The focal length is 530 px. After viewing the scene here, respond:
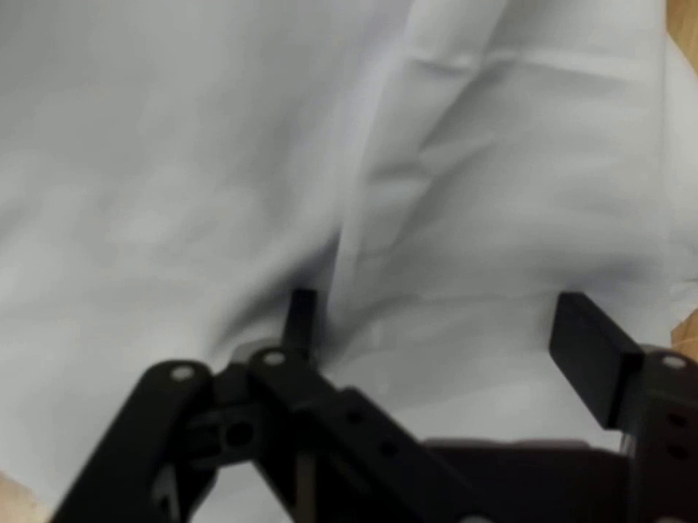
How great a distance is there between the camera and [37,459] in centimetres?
16.3

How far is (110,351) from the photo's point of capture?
0.501 ft

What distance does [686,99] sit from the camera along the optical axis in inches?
5.51

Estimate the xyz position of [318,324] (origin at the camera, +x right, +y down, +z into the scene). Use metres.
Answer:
(-0.009, 0.017, 0.147)

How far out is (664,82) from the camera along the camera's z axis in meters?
0.14

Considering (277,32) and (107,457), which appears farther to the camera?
(277,32)

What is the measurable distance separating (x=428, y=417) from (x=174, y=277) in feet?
0.29

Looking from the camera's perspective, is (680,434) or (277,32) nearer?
(680,434)

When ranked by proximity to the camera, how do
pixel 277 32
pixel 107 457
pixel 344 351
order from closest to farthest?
pixel 107 457 → pixel 277 32 → pixel 344 351

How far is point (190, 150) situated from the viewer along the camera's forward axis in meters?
0.14

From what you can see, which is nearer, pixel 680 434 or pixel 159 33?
pixel 680 434

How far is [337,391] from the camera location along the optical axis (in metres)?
0.10

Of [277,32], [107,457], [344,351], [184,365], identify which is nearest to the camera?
[107,457]

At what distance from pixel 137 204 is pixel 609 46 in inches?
5.00

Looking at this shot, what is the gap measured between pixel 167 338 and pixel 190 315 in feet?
0.03

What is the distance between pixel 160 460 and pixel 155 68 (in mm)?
98

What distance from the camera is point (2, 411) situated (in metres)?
0.16

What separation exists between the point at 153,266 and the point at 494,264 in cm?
9.4

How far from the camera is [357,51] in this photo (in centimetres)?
13.1

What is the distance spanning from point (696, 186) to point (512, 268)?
5.2 cm

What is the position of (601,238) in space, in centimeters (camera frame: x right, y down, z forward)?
(6.9, -0.6, 14.6)

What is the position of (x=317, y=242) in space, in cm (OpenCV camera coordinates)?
(-0.8, -0.5, 14.3)

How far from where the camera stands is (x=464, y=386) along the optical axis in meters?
0.16
